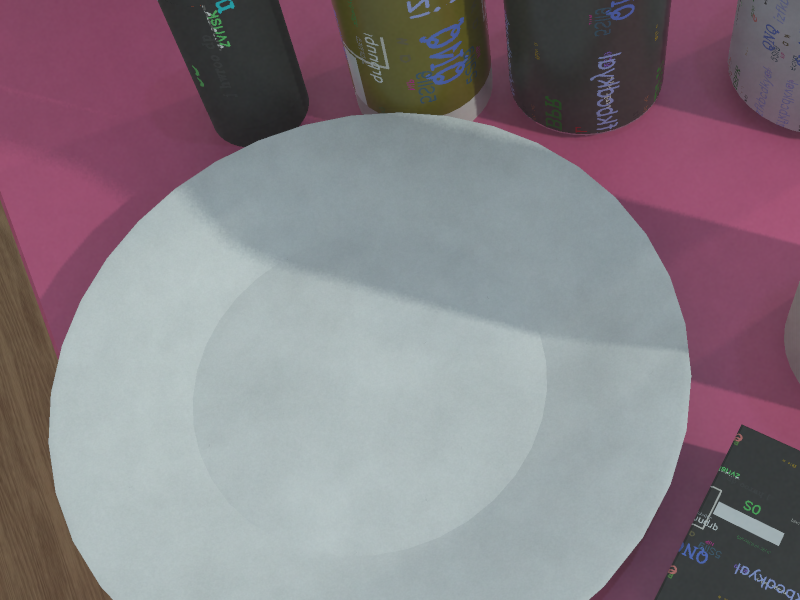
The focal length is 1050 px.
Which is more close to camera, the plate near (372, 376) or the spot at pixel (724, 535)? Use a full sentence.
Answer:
Weighing the plate near (372, 376) against the spot at pixel (724, 535) for camera distance, the nearer is the spot at pixel (724, 535).
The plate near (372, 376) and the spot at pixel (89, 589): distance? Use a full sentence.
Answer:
The 3D distance between the plate near (372, 376) and the spot at pixel (89, 589) comes to 89.9 centimetres.
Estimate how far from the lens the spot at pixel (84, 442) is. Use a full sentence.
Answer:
The distance between the lens and the spot at pixel (84, 442) is 43.3 centimetres.
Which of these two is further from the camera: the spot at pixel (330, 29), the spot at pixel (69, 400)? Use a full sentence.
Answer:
Between the spot at pixel (69, 400) and the spot at pixel (330, 29), the one that lies farther from the camera is the spot at pixel (330, 29).
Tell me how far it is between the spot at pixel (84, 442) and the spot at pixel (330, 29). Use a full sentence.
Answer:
Measured in 3D, the distance from the spot at pixel (84, 442) to the spot at pixel (330, 29) is 25.8 centimetres.
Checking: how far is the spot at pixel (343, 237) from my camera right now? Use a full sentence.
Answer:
The spot at pixel (343, 237) is at a depth of 48.6 centimetres.
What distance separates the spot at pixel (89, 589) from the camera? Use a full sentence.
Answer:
From the lens, the spot at pixel (89, 589) is about 121.8 centimetres away.
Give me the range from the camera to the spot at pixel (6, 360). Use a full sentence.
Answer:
Measured from the camera, the spot at pixel (6, 360) is 139.9 centimetres away.
